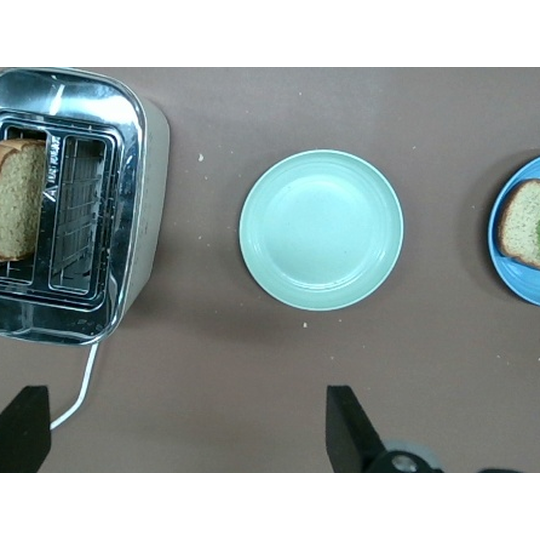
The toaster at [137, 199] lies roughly 0.27 m from the fingertips.
